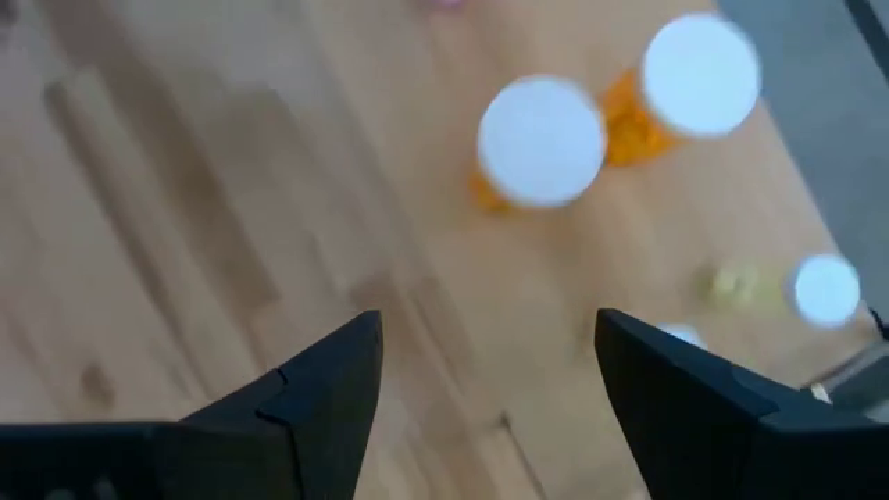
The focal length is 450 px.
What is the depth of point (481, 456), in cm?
36.0
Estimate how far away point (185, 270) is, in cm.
34.5
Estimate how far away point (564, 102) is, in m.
0.159
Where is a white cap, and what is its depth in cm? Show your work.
Pixel: (542, 129)
Opposite edges: (541, 75), (541, 206)
Apparent size = 206 − 75 = 131 px
True size ≈ 4.6 cm
Depth = focal length × true size / apparent size = 450 × 4.6 / 131 = 15.8 cm
